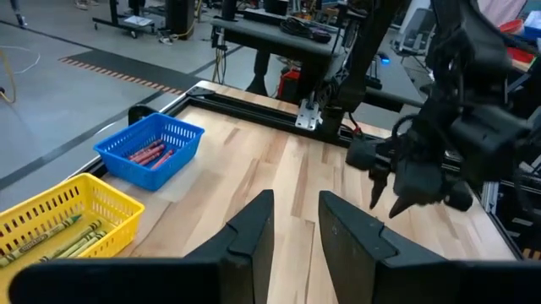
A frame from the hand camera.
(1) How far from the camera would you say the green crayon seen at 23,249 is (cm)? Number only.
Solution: 31.6
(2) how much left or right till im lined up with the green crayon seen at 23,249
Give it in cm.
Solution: 30.2 to the left
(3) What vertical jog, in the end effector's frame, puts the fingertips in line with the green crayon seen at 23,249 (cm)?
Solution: 15.7 down
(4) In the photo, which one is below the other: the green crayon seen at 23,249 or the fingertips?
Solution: the green crayon seen at 23,249
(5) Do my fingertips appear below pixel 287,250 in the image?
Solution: no
